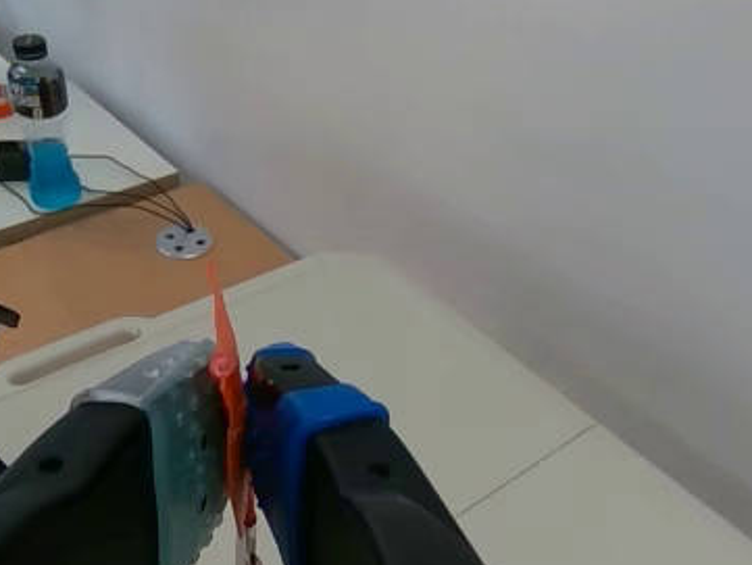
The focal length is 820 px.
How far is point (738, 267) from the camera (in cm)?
59.9
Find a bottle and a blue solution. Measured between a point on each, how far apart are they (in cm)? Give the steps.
Bottle: pixel (40, 99), depth: about 99.4 cm
Blue solution: pixel (53, 182), depth: about 108.7 cm
Gap across the image: about 8.4 cm
Depth gap = 108.7 - 99.4 = 9.3 cm
Distance = sqrt(gap across the image^2 + depth gap^2) = sqrt(8.4^2 + 9.3^2) = 12.5 cm
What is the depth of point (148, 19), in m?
1.13
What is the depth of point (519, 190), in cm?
73.4
